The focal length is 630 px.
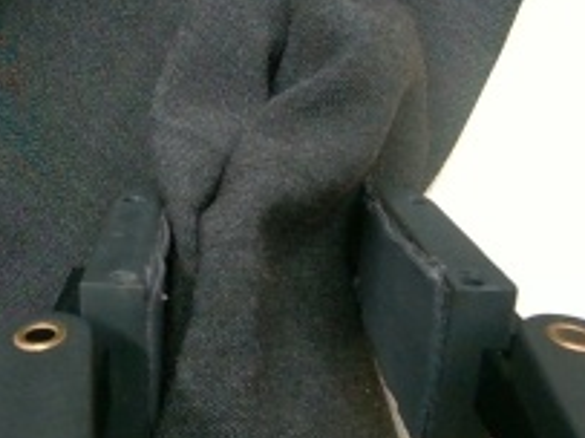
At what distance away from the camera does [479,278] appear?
0.075 meters

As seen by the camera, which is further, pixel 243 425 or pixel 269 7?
pixel 269 7

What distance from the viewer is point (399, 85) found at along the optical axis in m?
0.106

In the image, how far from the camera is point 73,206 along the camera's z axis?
4.41 inches

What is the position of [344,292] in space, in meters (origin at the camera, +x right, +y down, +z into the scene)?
(0.008, 0.011, 0.099)

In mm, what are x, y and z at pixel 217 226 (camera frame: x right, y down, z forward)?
(-11, 1, 90)

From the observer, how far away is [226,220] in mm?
91

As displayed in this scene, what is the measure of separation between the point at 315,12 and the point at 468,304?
0.196ft

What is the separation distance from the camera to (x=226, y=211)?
9.1 centimetres

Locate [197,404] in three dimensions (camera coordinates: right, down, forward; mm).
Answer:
(-13, 24, 82)

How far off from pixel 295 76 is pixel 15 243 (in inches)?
2.31

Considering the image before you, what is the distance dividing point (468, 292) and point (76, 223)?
0.071 meters

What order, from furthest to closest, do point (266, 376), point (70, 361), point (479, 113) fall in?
1. point (479, 113)
2. point (266, 376)
3. point (70, 361)

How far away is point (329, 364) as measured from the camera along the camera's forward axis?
93 millimetres

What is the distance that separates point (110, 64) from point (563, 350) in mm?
95

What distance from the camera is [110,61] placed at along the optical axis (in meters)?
0.123

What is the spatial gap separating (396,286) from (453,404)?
0.016 metres

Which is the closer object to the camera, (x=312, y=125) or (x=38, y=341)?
(x=38, y=341)

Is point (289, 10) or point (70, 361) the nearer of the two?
point (70, 361)

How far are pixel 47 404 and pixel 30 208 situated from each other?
0.206 feet

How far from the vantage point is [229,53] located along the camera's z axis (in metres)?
0.110

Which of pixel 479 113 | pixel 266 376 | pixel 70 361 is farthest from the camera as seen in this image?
pixel 479 113

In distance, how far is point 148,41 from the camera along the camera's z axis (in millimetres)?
124
